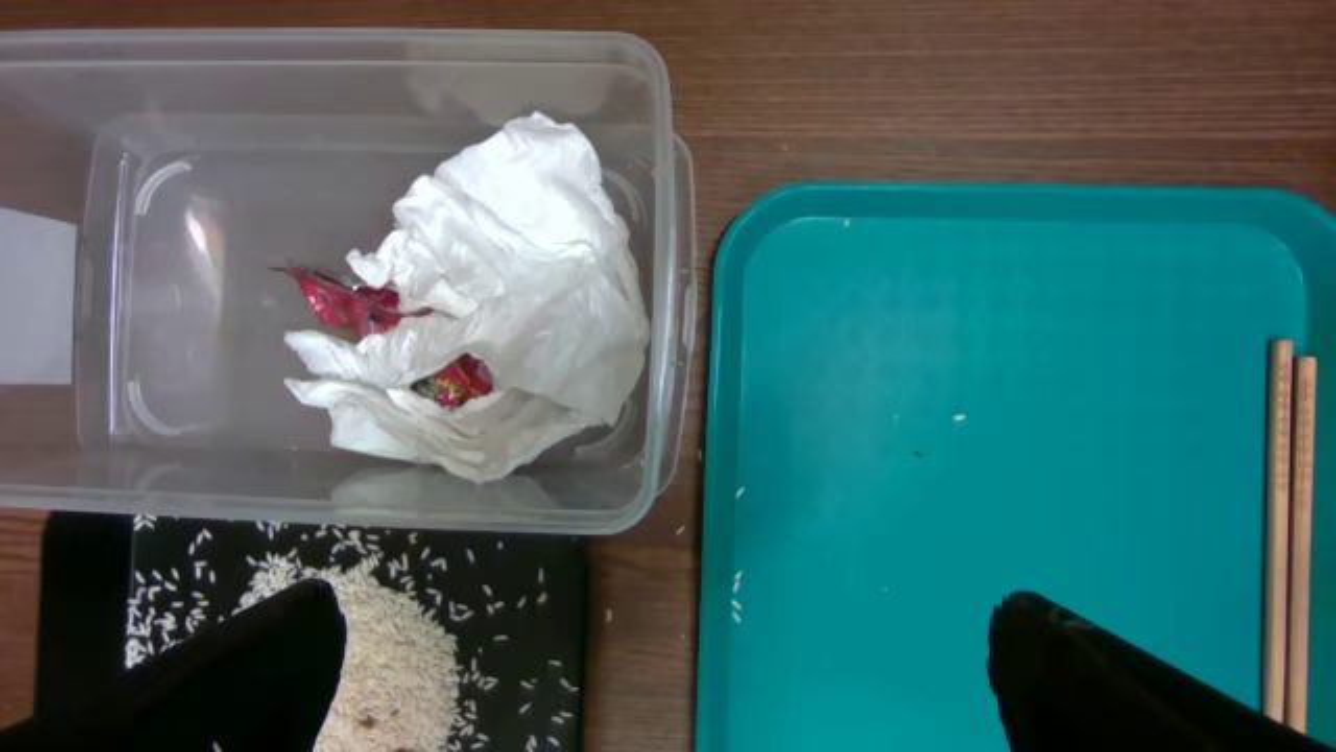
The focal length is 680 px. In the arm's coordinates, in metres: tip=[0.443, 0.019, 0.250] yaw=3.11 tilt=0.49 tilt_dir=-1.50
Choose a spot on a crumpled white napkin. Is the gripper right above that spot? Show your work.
Crumpled white napkin: at (522, 293)
Spot straight below the gripper: (693, 461)
Offset right in the image ≈ -0.081 m
Offset up in the image ≈ 0.080 m
Image right, in the arm's axes = (cos(yaw), sin(yaw)) = (cos(3.11), sin(3.11)) = (-1.000, 0.032)
Image up, in the arm's axes = (-sin(yaw), cos(yaw)) = (-0.032, -1.000)
Move = offset right · image right + offset up · image up = -0.081 · (-1.000, 0.032) + 0.080 · (-0.032, -1.000) = (0.078, -0.083) m
New position = tip + move = (0.443, 0.019) + (0.078, -0.083) = (0.521, -0.064) m
Length of the move = √(0.078² + (-0.083)²) = 0.114 m
Lined up (within 0.02 m)? 0.114 ≥ 0.02, so no
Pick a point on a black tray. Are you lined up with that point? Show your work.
Black tray: at (522, 575)
Spot straight below the gripper: (693, 461)
Offset right in the image ≈ -0.087 m
Offset up in the image ≈ -0.059 m
Image right, in the arm's axes = (cos(yaw), sin(yaw)) = (cos(3.11), sin(3.11)) = (-1.000, 0.032)
Image up, in the arm's axes = (-sin(yaw), cos(yaw)) = (-0.032, -1.000)
Move = offset right · image right + offset up · image up = -0.087 · (-1.000, 0.032) + (-0.059) · (-0.032, -1.000) = (0.089, 0.056) m
New position = tip + move = (0.443, 0.019) + (0.089, 0.056) = (0.532, 0.075) m
Length of the move = √(0.089² + 0.056²) = 0.105 m
Lined up (within 0.02 m)? 0.105 ≥ 0.02, so no
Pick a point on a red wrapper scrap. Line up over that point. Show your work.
Red wrapper scrap: at (343, 303)
Spot straight below the gripper: (693, 461)
Offset right in the image ≈ -0.163 m
Offset up in the image ≈ 0.075 m
Image right, in the arm's axes = (cos(yaw), sin(yaw)) = (cos(3.11), sin(3.11)) = (-1.000, 0.032)
Image up, in the arm's axes = (-sin(yaw), cos(yaw)) = (-0.032, -1.000)
Move = offset right · image right + offset up · image up = -0.163 · (-1.000, 0.032) + 0.075 · (-0.032, -1.000) = (0.161, -0.080) m
New position = tip + move = (0.443, 0.019) + (0.161, -0.080) = (0.604, -0.061) m
Length of the move = √(0.161² + (-0.080)²) = 0.180 m
Lined up before moving (within 0.02 m)? 0.180 ≥ 0.02, so no
